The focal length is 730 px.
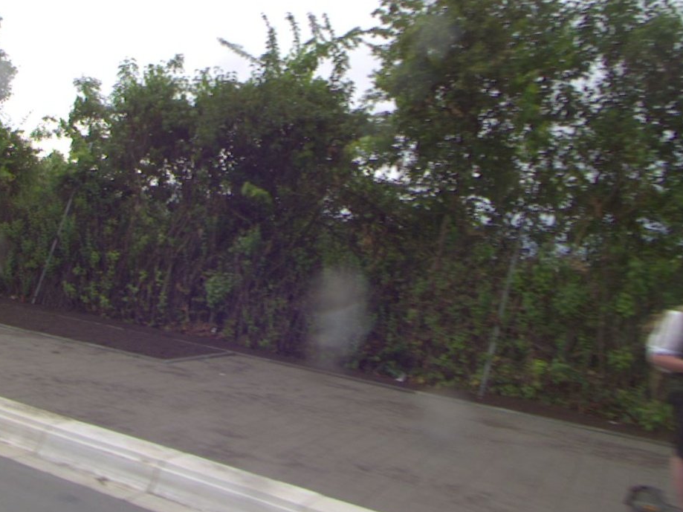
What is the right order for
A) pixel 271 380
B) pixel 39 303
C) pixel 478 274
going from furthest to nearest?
pixel 39 303 > pixel 478 274 > pixel 271 380

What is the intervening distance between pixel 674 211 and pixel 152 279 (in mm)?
7232

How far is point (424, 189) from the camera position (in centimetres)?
1103

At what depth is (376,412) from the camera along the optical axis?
7547 mm

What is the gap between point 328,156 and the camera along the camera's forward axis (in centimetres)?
1140

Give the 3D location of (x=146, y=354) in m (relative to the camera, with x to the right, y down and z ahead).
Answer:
(-2.36, 1.17, 8.67)

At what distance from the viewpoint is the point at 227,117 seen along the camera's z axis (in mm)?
11190

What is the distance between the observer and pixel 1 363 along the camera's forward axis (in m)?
7.00

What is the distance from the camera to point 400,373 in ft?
32.6

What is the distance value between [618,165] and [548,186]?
82 cm

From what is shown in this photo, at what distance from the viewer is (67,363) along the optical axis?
7.59 metres

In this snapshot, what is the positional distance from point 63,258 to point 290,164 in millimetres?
4435

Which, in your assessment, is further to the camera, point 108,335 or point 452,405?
point 108,335

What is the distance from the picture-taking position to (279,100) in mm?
11143

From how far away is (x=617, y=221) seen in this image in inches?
378

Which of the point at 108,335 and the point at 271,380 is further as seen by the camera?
the point at 108,335

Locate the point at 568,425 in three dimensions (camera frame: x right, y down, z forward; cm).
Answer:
(239, 176, 853)

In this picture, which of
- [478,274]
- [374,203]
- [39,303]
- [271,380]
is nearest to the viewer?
[271,380]

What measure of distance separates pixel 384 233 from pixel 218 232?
8.87 feet

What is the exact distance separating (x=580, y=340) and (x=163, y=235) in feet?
20.4

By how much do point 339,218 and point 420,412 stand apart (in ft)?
16.0

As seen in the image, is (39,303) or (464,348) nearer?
(464,348)

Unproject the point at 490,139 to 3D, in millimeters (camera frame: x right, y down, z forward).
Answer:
(1881, -1462, 10109)
